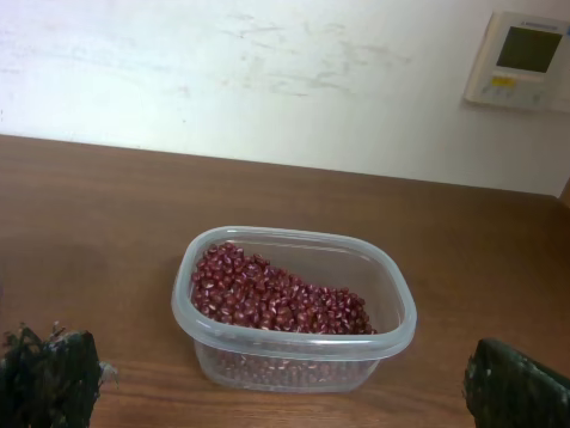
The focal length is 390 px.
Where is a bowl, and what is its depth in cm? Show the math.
Location: (258, 360)
Opposite edges: (172, 301), (416, 321)
Size in the image = sqrt((416 - 172)^2 + (321 - 301)^2) = 245 px
Physical size ≈ 15.6 cm
Distance = focal length * physical size / size in the image = 390 * 15.6 / 245 = 24.8 cm
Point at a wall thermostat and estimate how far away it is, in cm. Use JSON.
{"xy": [526, 50], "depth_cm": 57.4}
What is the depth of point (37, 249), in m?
0.37
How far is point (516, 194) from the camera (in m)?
0.68
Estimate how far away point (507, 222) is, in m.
0.58
